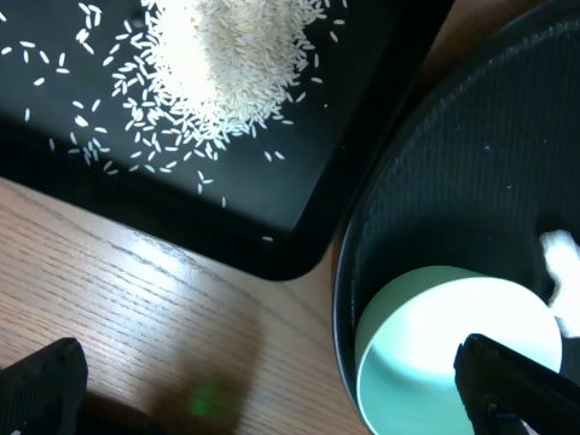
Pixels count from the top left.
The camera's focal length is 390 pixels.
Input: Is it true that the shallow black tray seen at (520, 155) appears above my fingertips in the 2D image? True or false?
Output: True.
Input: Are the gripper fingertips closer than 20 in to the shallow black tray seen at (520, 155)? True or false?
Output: True.
